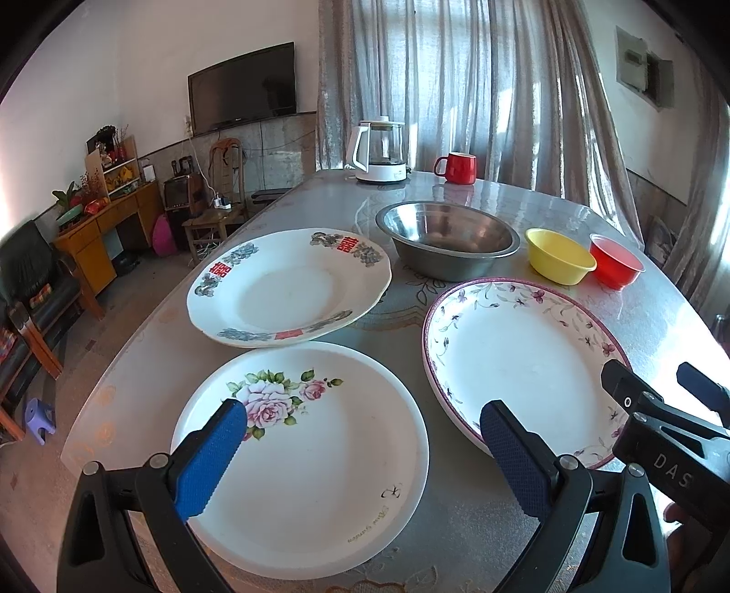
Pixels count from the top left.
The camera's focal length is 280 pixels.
The image puts point <565, 441> at a depth of 14.9 centimetres.
Point <565, 441> and point <306, 101> sit about 219.0 centimetres from each other.
For point <280, 94> versus point <427, 214>, the deeper object is point <280, 94>.
Point <460, 270> appears at a camera distance of 27.9 centimetres.
Of point <306, 101> and point <554, 401>, the one farther from the camera is point <306, 101>.
Seen from the camera, point <343, 531> lies at a depth of 11.7 centimetres.
The real-world distance between point <460, 270> and point <343, 531> is approximately 25.6 centimetres.
